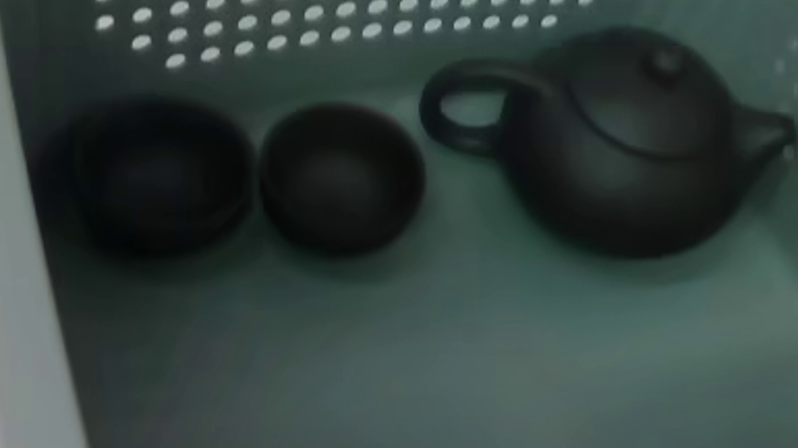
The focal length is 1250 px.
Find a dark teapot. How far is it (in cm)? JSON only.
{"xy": [627, 146], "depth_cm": 37.0}
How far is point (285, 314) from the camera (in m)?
0.354
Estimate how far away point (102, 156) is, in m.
0.347
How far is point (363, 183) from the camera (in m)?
0.373
